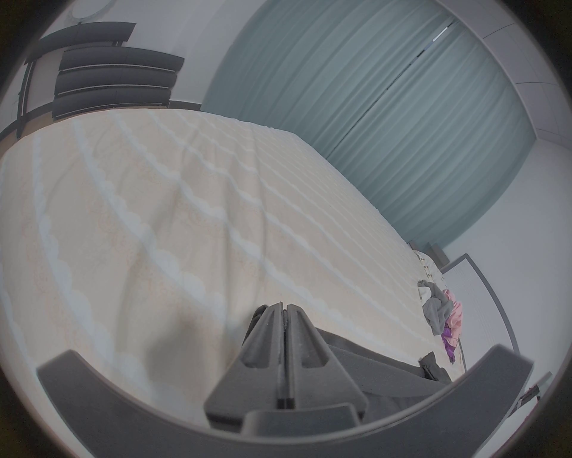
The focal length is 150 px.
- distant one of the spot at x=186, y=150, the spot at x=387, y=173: the spot at x=387, y=173
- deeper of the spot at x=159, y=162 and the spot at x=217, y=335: the spot at x=159, y=162
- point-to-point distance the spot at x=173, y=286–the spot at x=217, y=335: 5.1 centimetres
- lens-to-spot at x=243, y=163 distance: 29.2 centimetres
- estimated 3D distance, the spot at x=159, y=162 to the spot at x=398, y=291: 60.1 centimetres
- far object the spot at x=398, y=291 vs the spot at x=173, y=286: the spot at x=398, y=291
